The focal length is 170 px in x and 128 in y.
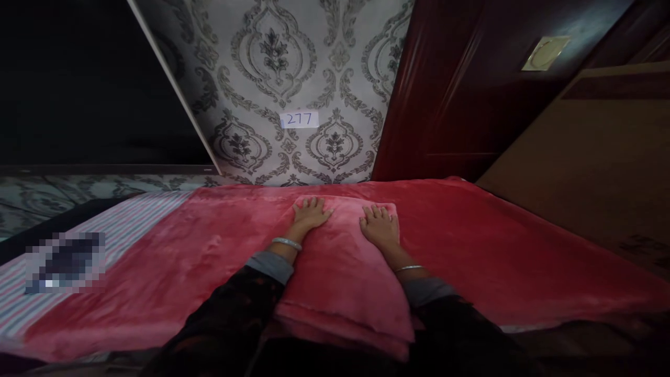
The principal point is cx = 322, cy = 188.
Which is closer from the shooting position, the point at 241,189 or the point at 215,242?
the point at 215,242

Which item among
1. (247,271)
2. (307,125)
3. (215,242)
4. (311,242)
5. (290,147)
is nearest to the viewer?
(247,271)

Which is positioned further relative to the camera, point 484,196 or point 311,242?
point 484,196

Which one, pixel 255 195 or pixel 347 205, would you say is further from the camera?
pixel 255 195

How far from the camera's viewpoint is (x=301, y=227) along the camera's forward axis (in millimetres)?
412

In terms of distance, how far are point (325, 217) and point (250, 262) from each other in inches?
8.81

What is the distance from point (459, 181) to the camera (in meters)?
0.749

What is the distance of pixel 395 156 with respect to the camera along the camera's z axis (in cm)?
66.6

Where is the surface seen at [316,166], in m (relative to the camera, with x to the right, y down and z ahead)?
(-0.027, -0.124, 0.704)

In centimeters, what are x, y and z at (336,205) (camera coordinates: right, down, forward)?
(4.3, 6.9, 52.6)

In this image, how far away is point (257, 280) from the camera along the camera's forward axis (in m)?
0.265

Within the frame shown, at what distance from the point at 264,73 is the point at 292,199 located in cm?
50.5

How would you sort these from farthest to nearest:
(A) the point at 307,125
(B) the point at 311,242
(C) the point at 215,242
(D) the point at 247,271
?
(A) the point at 307,125, (C) the point at 215,242, (B) the point at 311,242, (D) the point at 247,271

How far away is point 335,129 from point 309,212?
395 millimetres

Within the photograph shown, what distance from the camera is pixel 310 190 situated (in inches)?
27.02

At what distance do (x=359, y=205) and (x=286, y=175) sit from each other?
36.3 centimetres

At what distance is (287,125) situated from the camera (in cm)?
57.9

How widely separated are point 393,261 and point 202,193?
0.726 metres

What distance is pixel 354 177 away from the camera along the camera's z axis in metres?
0.769

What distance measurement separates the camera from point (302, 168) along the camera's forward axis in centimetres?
71.1

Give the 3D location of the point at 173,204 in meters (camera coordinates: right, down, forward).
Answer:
(-0.549, 0.076, 0.622)

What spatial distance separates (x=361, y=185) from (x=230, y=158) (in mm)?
549

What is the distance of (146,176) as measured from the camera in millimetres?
697
